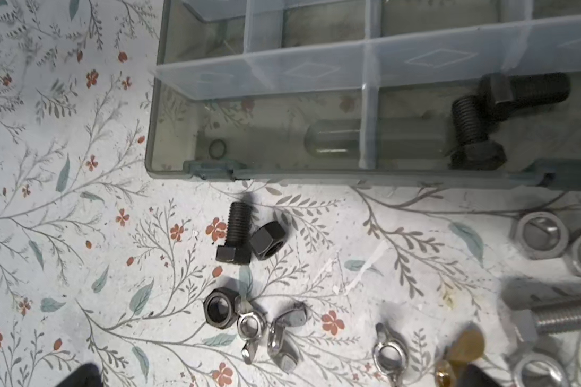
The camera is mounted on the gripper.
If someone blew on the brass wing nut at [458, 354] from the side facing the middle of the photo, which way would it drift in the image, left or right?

right

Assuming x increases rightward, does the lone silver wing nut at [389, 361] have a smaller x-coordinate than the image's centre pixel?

no

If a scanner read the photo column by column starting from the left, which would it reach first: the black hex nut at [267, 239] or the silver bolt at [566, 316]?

the black hex nut

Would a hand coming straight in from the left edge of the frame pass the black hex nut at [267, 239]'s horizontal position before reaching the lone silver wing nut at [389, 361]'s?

yes

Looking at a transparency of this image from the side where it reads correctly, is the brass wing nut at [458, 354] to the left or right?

right

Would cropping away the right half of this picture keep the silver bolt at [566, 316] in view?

no

